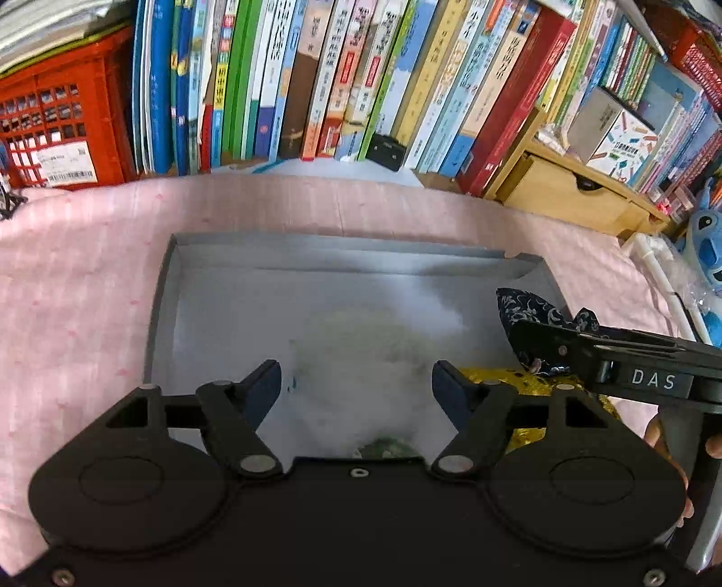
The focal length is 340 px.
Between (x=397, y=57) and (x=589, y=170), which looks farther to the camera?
(x=589, y=170)

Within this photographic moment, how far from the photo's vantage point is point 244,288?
20.8 centimetres

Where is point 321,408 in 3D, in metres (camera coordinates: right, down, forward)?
(-0.021, 0.069, 0.180)

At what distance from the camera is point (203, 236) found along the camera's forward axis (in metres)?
0.192

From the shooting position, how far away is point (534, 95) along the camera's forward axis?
0.251m

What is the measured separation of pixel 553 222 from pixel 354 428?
1.177 ft

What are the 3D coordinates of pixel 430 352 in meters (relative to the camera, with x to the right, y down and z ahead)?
(0.047, 0.045, 0.220)

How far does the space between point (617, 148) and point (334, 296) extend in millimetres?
398

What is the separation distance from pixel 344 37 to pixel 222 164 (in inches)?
6.22

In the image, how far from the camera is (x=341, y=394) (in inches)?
7.41

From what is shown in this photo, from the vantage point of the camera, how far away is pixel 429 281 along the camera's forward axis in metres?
0.254

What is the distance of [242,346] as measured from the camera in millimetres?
188

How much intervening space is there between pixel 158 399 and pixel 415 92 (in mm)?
323

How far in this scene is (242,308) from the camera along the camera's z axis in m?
0.201

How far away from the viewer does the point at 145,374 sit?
13.5 cm

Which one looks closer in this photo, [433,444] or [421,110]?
[433,444]

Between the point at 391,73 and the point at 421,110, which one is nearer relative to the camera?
the point at 391,73
